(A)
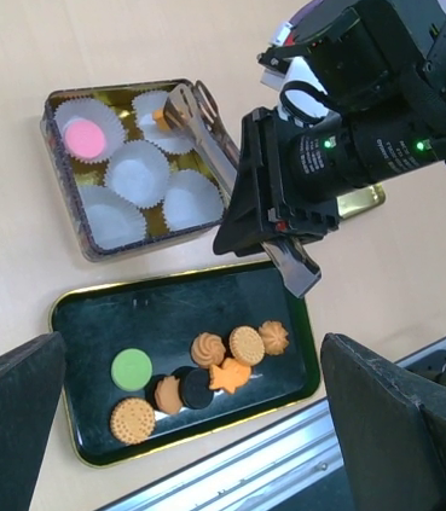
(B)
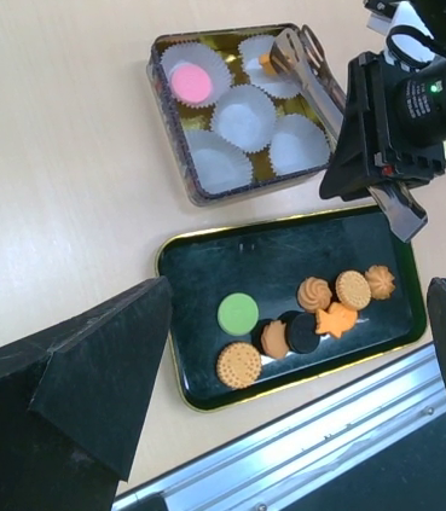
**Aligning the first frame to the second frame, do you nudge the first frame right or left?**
right

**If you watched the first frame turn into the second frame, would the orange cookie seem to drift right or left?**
right

